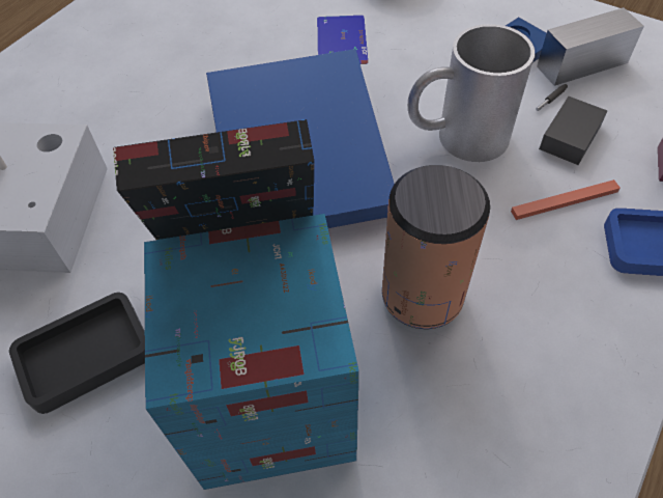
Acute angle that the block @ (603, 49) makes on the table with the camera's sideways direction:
22 deg
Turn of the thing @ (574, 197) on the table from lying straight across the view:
17 deg
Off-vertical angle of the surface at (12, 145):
90 deg
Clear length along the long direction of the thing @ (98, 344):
8.2 cm
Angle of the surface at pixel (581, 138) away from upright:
90 deg
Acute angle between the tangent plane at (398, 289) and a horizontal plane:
90 deg
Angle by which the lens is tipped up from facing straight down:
35 deg
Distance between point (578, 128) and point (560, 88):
7.0 cm
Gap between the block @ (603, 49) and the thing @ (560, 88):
0.6 cm
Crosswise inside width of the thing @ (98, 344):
5.0 cm
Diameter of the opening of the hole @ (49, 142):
2.2 cm
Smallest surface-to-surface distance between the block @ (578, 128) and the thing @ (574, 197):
3.0 cm
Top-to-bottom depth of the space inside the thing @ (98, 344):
1.1 cm
